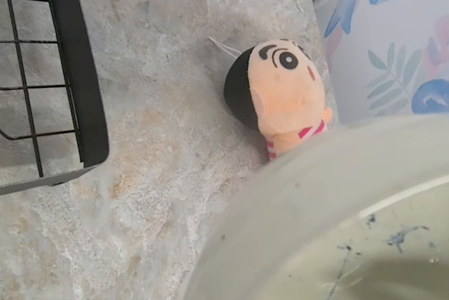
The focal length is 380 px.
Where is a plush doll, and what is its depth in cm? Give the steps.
Location: (273, 88)
Edges: (237, 116), (317, 72)
Size in the image = √((317 − 237)² + (116 − 72)²) = 91 px
Physical size ≈ 9.6 cm
Depth = focal length × physical size / size in the image = 380 × 9.6 / 91 = 40.1 cm
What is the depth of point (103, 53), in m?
0.358
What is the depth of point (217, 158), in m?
0.406
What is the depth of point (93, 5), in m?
0.365
